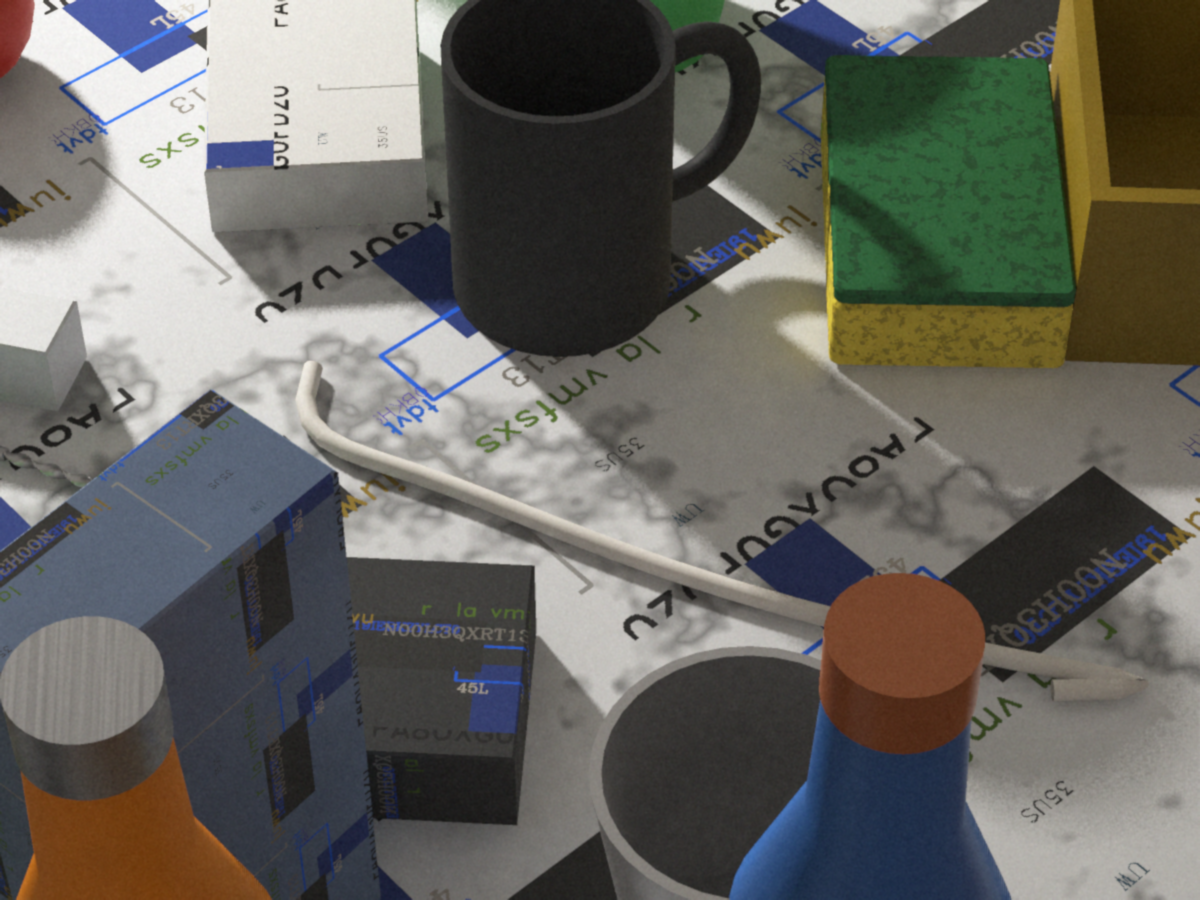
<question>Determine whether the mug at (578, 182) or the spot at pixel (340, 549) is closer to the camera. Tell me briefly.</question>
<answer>Closer: the spot at pixel (340, 549)</answer>
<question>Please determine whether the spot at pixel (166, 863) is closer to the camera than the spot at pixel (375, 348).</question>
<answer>yes</answer>
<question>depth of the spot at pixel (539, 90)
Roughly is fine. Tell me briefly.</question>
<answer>Roughly 0.93 m.</answer>
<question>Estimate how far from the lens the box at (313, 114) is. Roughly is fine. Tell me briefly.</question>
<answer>It's roughly 0.96 m from the lens.</answer>
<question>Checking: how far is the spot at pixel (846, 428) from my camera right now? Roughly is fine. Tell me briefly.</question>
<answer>I'd estimate 0.90 m.</answer>
